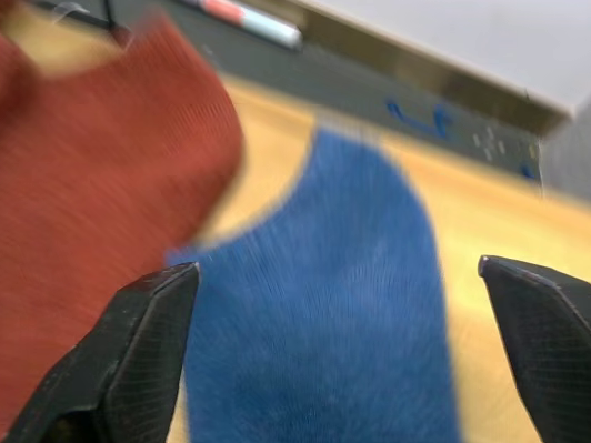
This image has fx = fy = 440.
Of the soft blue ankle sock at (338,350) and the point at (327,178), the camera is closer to the soft blue ankle sock at (338,350).
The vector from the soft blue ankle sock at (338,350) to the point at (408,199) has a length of 2.6 inches.
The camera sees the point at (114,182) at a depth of 6.0 inches.
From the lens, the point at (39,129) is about 6.1 inches away.
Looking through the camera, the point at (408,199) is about 6.5 inches away.
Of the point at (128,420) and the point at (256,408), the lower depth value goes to the point at (128,420).
